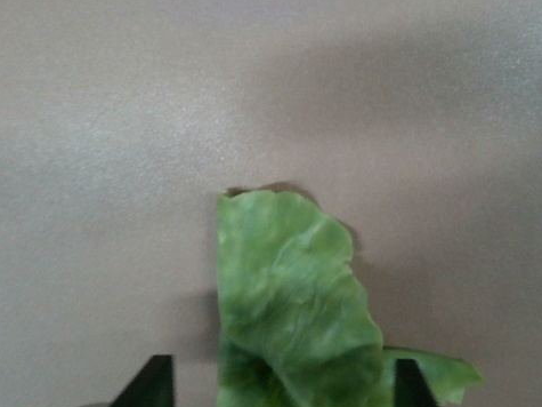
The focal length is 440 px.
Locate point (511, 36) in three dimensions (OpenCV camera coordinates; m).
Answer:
(0.084, -0.059, 0.148)

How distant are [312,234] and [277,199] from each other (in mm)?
18

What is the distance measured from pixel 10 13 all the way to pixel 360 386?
182mm

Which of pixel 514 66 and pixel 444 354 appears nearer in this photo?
pixel 514 66

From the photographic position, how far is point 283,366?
0.157m

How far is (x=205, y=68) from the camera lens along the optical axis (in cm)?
16.3

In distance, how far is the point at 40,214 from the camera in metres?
0.181

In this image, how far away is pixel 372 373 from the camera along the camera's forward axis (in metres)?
0.155

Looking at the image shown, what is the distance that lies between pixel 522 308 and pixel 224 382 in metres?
0.121

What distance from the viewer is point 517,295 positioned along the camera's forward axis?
0.544 feet

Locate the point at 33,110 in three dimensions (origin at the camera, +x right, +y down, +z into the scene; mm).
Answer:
(-88, -34, 173)

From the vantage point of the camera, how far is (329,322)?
0.518ft

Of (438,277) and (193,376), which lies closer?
(438,277)

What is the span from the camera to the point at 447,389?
0.540 ft

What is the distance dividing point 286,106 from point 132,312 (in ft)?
0.341

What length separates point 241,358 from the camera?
6.52 inches

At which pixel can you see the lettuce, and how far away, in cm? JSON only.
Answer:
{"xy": [291, 338], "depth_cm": 15.9}

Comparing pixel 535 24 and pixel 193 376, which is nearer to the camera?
pixel 535 24
